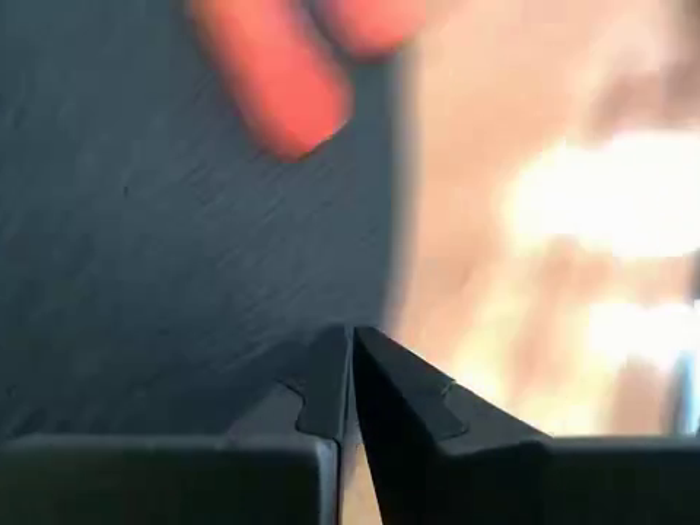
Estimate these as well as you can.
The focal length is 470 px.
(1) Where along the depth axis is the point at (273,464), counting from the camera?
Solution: About 3.4 cm
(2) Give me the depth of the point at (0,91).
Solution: About 9.8 cm
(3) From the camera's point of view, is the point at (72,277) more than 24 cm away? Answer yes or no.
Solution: No
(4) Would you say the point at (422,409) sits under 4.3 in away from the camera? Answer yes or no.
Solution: Yes
